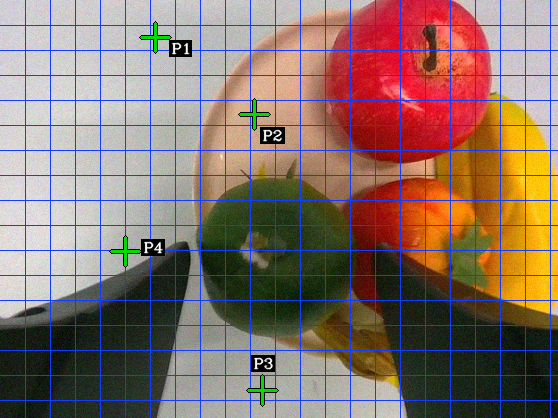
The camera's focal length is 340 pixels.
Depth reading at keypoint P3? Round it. ~22 cm.
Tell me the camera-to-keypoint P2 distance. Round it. ~20 cm.
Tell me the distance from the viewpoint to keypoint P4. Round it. ~19 cm.
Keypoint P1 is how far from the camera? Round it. ~19 cm.
